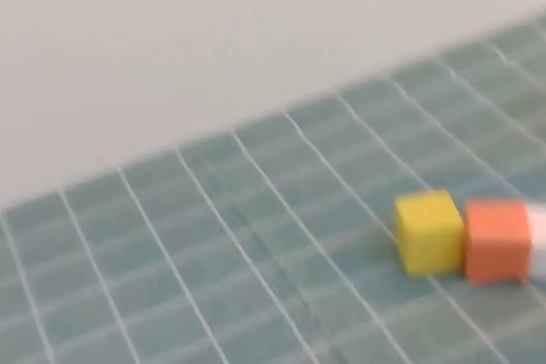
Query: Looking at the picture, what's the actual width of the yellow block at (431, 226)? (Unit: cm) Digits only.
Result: 4.3
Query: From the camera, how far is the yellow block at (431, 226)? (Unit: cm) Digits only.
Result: 51.9
